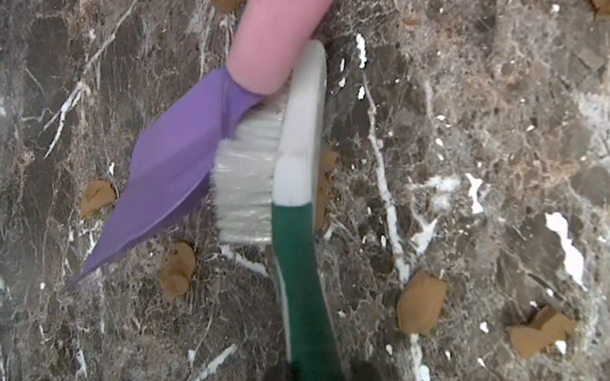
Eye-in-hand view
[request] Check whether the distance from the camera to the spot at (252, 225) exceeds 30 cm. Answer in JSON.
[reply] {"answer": false}
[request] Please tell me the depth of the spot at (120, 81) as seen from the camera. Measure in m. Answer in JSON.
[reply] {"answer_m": 0.359}
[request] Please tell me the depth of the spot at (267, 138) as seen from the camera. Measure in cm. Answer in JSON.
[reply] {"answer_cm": 13.5}
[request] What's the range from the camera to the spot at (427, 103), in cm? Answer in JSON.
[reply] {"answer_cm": 24.6}
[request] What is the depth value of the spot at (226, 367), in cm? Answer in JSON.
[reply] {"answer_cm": 33.9}
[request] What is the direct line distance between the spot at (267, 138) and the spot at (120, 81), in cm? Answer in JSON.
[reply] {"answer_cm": 26.6}
